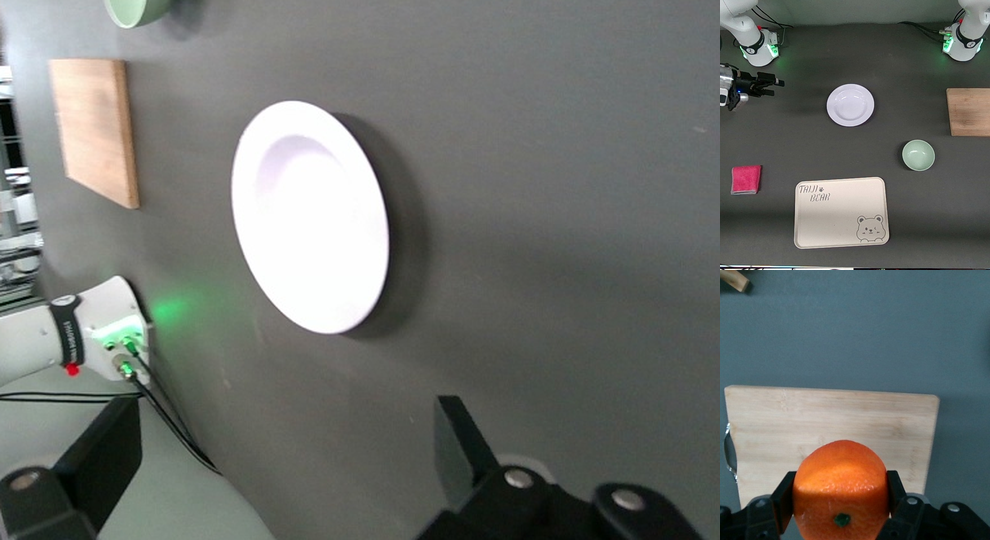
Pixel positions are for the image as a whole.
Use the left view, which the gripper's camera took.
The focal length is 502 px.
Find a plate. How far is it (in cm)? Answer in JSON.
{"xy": [309, 216], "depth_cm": 49.5}
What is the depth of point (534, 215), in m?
0.33
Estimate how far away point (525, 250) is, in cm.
34.4
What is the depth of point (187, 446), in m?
0.87
